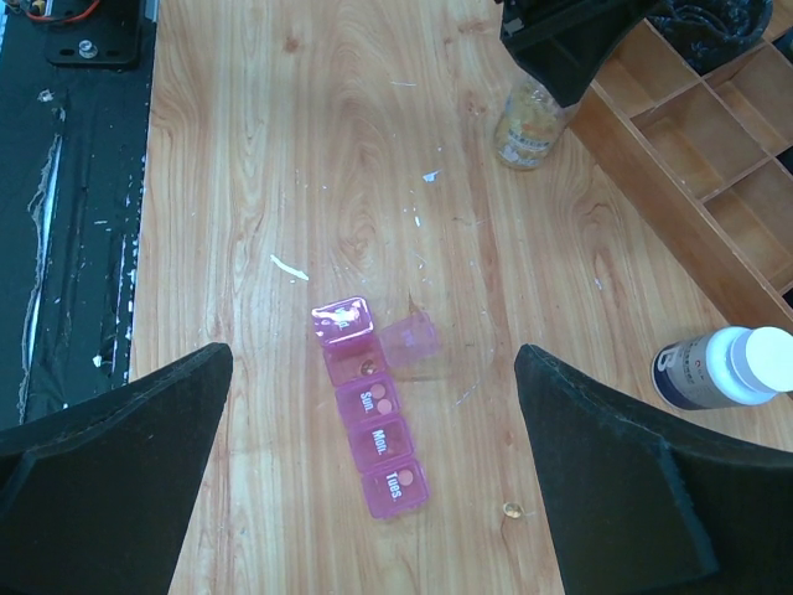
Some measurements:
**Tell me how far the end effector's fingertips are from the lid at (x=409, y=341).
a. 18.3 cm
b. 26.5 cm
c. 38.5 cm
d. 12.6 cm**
a. 18.3 cm

